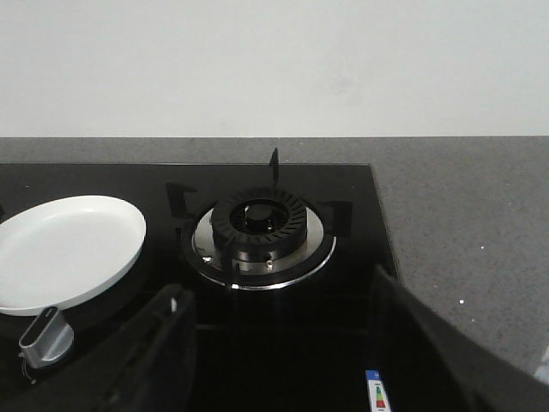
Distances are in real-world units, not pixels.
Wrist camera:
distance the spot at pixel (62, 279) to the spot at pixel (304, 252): 255 mm
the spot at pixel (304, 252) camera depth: 455 mm
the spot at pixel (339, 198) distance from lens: 552 mm
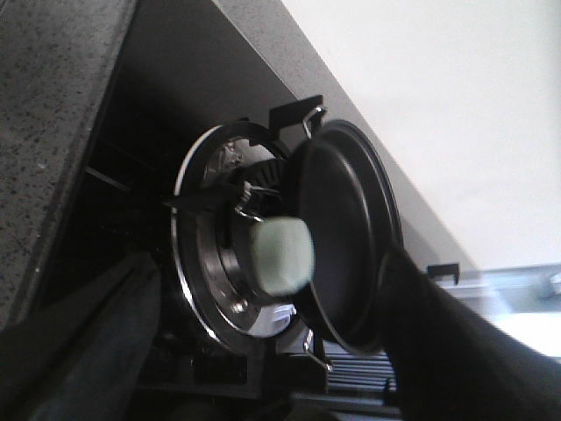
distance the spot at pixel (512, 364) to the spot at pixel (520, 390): 7 mm
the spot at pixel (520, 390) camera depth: 64 mm
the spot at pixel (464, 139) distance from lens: 639 mm
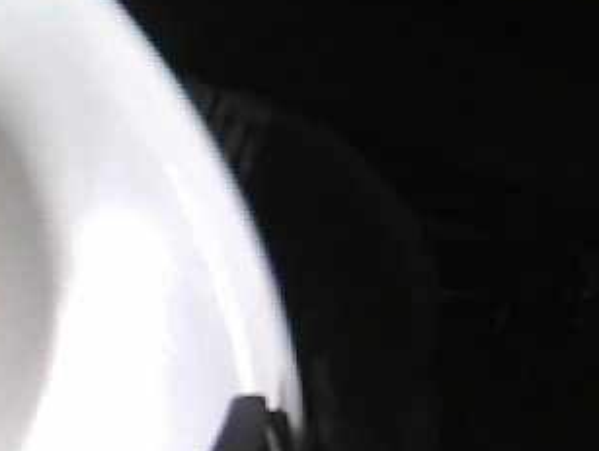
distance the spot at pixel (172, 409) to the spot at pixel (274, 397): 21 mm
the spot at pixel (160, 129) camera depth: 125 mm
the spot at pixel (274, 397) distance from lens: 114 mm
